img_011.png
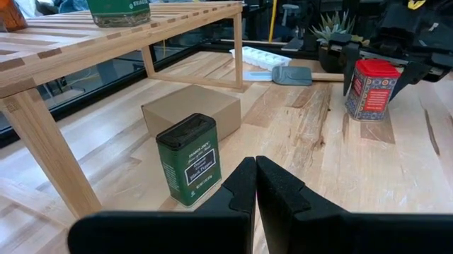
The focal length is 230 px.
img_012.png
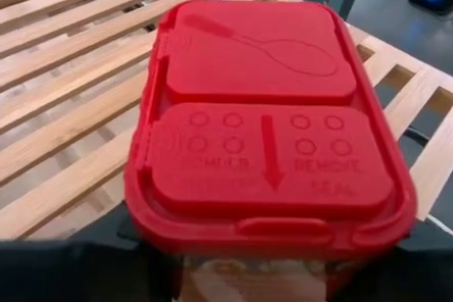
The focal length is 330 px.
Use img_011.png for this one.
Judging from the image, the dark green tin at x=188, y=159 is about 94 mm long.
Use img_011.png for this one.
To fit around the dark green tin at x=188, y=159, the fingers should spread 65 mm.
